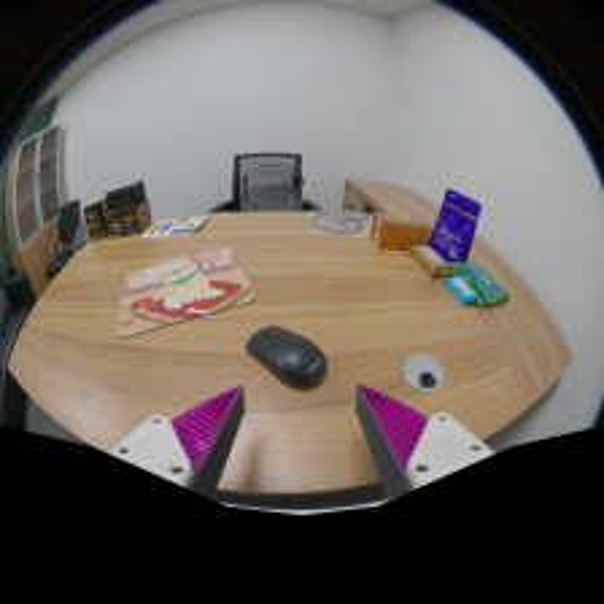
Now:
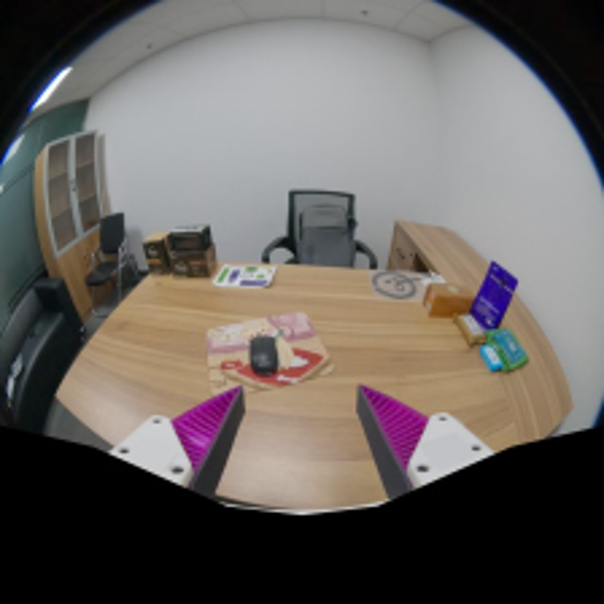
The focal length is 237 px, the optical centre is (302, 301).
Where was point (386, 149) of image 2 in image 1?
[338, 113]
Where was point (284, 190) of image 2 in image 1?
[232, 158]
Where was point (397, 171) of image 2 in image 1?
[349, 134]
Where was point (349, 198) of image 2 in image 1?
[295, 158]
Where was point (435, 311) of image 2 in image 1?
[385, 242]
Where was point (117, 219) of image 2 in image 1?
[72, 207]
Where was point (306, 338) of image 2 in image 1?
[226, 270]
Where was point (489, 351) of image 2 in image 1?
[458, 283]
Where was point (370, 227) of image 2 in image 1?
[322, 191]
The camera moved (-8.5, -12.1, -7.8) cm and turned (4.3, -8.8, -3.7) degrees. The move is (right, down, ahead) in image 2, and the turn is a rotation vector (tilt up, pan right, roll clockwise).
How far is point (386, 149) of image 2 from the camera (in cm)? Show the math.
Match in image 1: (338, 113)
Lens distortion: too large to triangulate
Depth by eye ≈ 145.8 cm
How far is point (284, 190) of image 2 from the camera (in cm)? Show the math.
Match in image 1: (232, 158)
Lens distortion: too large to triangulate
Depth by eye ≈ 173.2 cm
